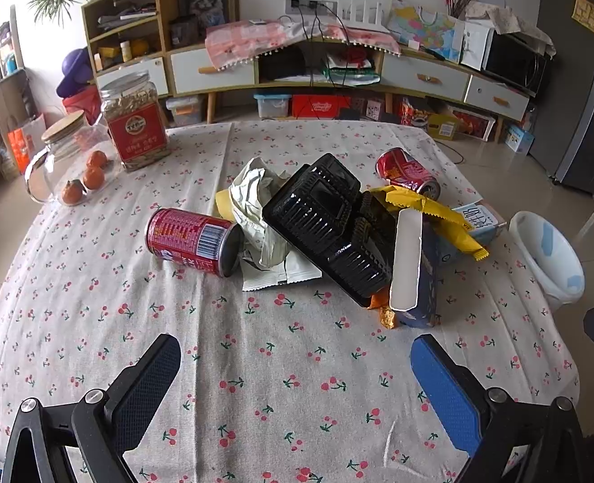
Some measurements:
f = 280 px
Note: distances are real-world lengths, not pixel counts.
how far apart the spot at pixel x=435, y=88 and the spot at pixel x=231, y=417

58.4 inches

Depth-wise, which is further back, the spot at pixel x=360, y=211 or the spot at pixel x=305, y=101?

The spot at pixel x=305, y=101

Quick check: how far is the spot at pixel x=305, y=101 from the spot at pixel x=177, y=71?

23.9 inches

